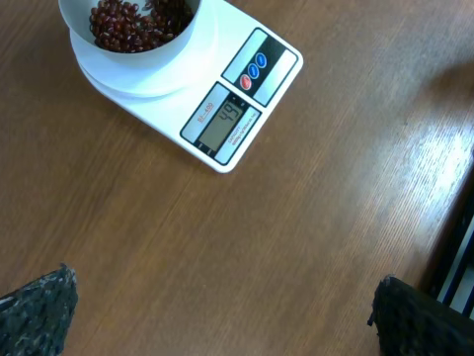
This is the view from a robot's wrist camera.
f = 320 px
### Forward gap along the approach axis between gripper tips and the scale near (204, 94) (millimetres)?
Around 251 mm to go.

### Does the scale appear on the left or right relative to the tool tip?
The scale? left.

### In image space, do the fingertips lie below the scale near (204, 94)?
Yes.

